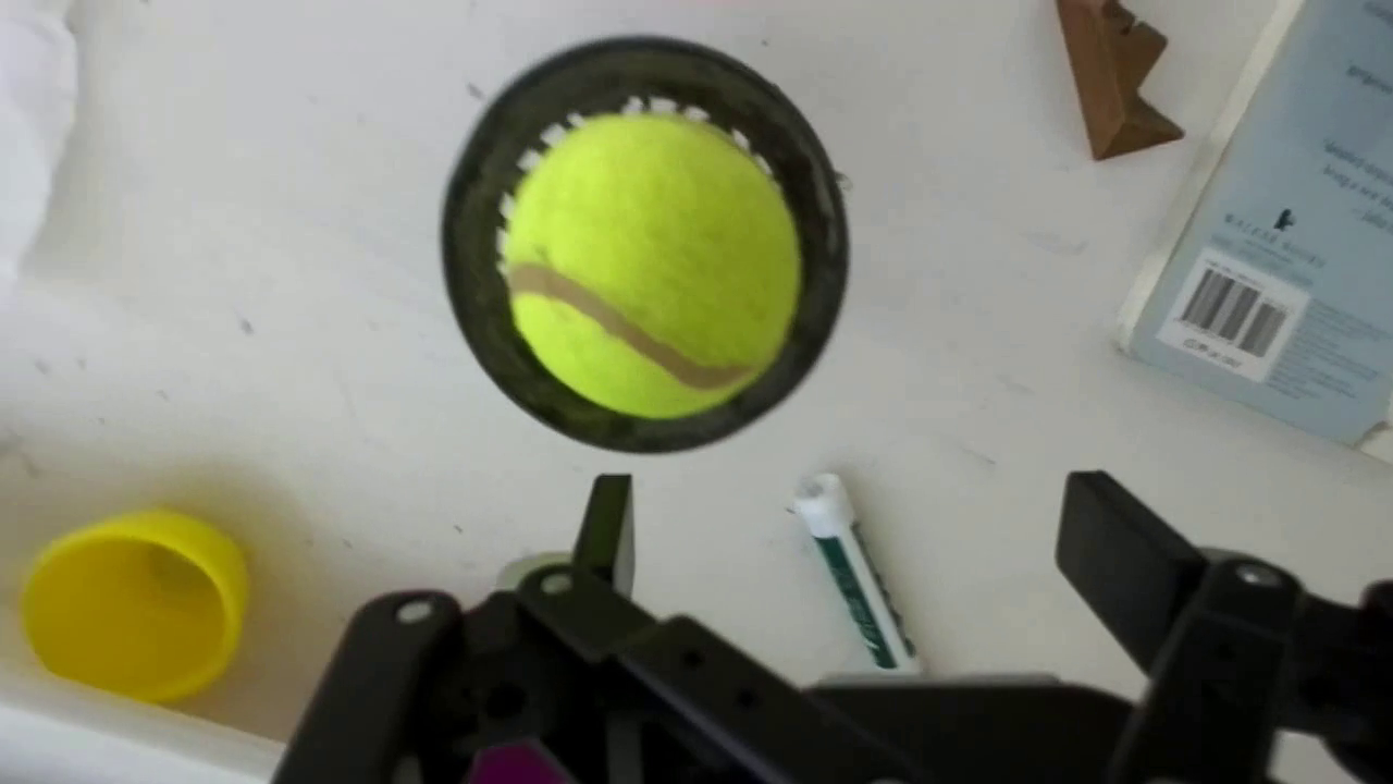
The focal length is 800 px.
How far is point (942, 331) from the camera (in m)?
0.293
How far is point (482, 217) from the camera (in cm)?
17.9
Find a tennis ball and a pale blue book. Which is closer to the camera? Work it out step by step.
Tennis ball: at (652, 261), depth ~ 14.7 cm
Pale blue book: at (1279, 249), depth ~ 28.9 cm
Compare the depths: 14.7 < 28.9
Closer to the camera: tennis ball
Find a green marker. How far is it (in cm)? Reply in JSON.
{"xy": [861, 584], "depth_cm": 31.3}
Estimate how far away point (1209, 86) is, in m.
0.279
